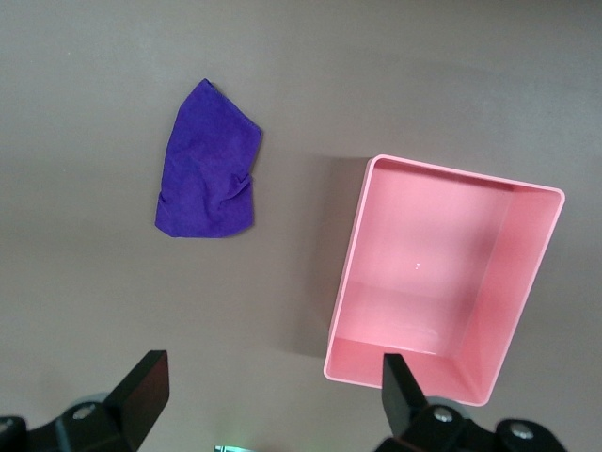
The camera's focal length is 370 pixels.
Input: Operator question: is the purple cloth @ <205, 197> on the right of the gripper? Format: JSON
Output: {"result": false}
